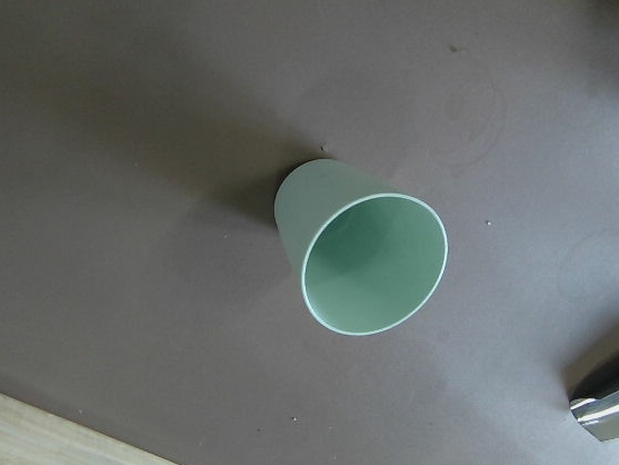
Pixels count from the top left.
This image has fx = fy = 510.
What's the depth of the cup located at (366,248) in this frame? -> Looks like 30.6 centimeters.
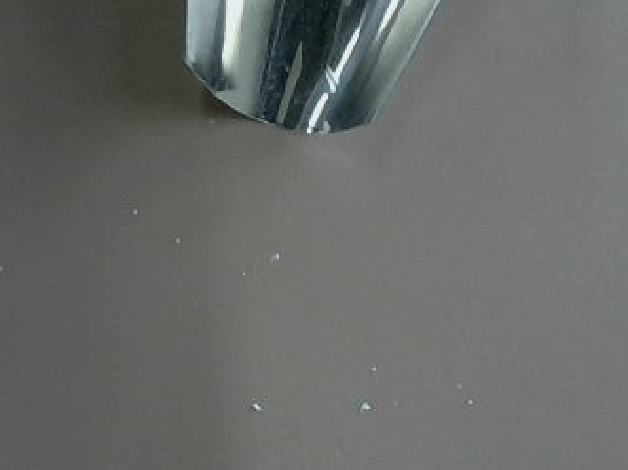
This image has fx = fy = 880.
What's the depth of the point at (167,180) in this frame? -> Looks like 31.8 centimeters.
